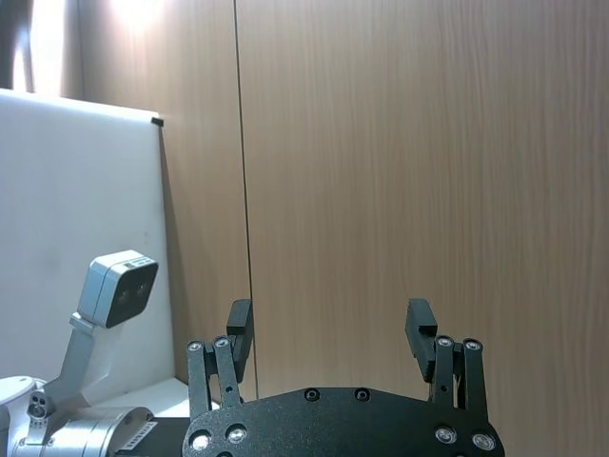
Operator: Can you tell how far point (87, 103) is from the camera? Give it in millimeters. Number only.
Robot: 830
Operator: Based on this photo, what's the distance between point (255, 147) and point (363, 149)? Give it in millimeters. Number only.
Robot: 239
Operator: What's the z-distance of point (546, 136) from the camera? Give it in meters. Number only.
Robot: 0.356
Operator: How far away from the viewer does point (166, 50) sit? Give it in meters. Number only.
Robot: 0.883
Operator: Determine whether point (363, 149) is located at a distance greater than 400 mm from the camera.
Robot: Yes.
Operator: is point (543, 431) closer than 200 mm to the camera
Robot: No.
